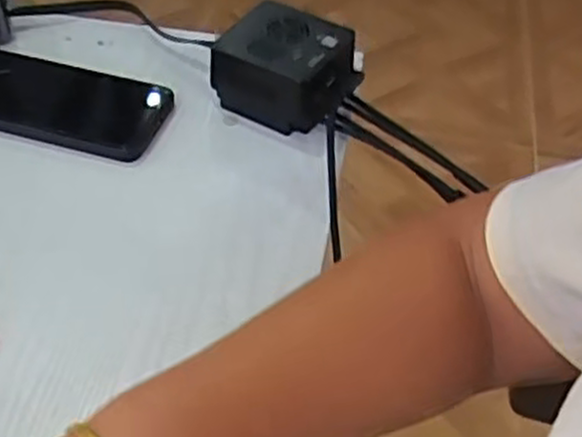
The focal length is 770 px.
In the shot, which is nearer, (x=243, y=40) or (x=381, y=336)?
(x=381, y=336)

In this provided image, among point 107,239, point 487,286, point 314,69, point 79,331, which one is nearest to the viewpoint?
point 487,286

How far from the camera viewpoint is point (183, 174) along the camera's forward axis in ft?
1.655

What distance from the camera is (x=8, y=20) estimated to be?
60.2cm

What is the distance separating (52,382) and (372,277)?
0.580ft

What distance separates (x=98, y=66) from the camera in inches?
22.07

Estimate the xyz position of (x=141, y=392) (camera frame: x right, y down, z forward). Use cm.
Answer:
(-6.3, 7.3, 31.8)

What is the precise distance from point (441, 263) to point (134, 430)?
0.156 m

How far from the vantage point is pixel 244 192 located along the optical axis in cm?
50.1

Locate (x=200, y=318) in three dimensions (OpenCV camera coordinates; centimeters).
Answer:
(-5.1, 5.7, 42.9)

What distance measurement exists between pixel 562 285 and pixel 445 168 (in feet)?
0.670

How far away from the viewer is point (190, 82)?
1.844ft

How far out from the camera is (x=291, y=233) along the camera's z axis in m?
0.478

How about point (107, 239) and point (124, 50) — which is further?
point (124, 50)

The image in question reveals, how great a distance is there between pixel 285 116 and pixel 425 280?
203 millimetres

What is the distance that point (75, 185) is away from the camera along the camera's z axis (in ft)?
1.605

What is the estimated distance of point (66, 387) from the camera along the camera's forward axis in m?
0.390

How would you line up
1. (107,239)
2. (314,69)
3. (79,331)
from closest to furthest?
(79,331) → (107,239) → (314,69)

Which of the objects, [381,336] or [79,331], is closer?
[381,336]

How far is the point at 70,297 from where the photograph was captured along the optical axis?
0.429 meters

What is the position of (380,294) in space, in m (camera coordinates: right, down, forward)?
(0.040, 0.035, 0.347)

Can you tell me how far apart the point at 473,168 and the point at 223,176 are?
1612 millimetres

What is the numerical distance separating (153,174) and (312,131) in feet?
0.374
